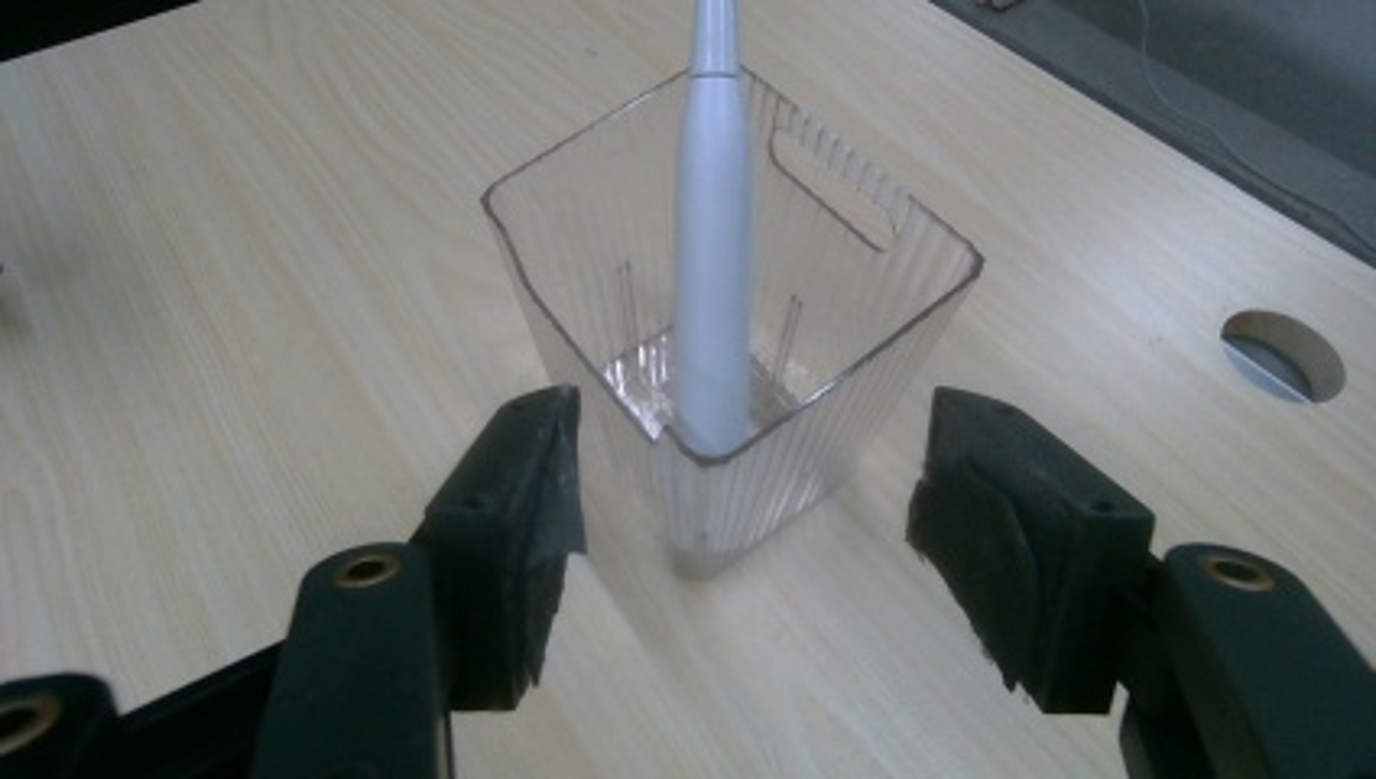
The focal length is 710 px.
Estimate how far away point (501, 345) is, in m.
0.300
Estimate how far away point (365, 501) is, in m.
0.263
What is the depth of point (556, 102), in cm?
38.7
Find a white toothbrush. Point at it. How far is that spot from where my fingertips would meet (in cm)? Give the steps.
Where the fingertips would meet: at (742, 430), depth ≈ 11.2 cm
White toothbrush: at (709, 245), depth ≈ 20.4 cm
Ahead = object depth − fingertip depth = 20.4 − 11.2 = 9.2 cm
Right of the fingertips ≈ -0.2 cm
Down from the fingertips ≈ -4.8 cm
Straight-line distance = √(ahead² + right² + down²) = √(9.2² + (-0.2)² + (-4.8)²) = 10.4 cm
